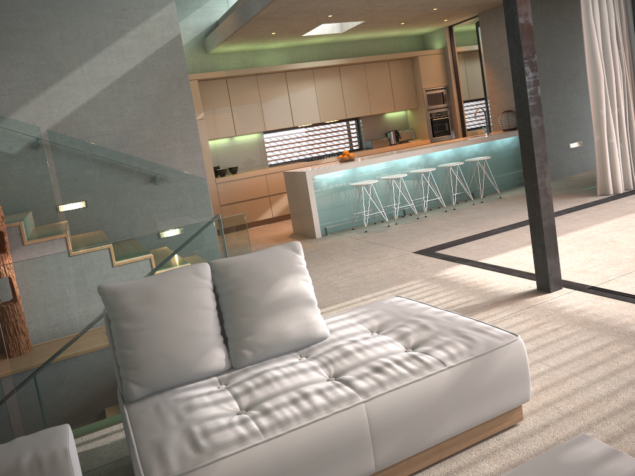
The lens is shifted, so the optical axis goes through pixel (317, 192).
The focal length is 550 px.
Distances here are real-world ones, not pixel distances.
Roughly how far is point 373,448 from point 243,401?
52 cm

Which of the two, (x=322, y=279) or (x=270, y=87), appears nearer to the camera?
(x=322, y=279)

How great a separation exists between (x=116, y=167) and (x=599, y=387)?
13.3 feet

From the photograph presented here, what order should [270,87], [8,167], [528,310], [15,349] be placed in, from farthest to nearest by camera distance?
[270,87] > [8,167] > [528,310] > [15,349]

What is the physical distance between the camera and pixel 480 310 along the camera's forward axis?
3.75 metres

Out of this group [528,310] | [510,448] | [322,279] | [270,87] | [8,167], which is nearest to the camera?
[510,448]

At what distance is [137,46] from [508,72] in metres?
5.99

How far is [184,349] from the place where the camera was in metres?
2.34

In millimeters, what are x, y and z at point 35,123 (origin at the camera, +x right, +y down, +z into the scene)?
(-2986, -731, 5806)

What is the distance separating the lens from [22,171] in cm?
460

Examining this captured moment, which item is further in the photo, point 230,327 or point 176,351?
point 230,327

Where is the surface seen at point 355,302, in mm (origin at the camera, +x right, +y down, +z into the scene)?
(298, 880, 4351)

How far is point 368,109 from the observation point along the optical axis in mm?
10086

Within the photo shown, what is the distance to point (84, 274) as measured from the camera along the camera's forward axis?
2.86m

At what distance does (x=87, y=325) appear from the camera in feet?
9.44

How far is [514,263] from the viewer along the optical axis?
4779mm

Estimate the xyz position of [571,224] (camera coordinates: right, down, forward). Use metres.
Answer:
(2.72, 0.34, 5.88)

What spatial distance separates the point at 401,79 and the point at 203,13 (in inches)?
150

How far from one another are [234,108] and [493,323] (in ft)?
21.2

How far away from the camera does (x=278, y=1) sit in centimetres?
641

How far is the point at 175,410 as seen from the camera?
2115mm

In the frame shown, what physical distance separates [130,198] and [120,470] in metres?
2.86
